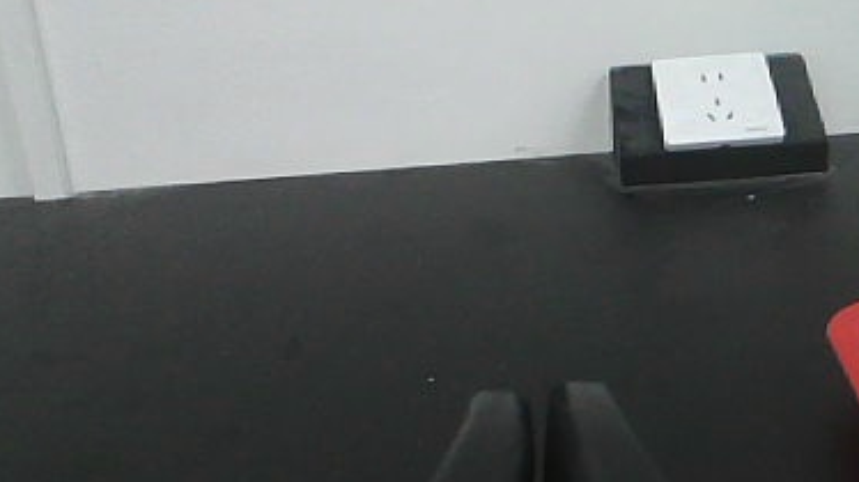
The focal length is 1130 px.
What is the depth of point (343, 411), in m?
0.54
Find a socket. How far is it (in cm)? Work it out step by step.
Location: (715, 99)
Endpoints: (658, 106), (777, 96)
Size in the image = √((777 - 658)² + (106 - 96)²) = 119 px
Real size ≈ 8.7 cm
Depth = focal length · real size / size in the image = 1130 · 8.7 / 119 = 82.6 cm
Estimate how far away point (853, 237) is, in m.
0.69
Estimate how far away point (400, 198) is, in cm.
83.2
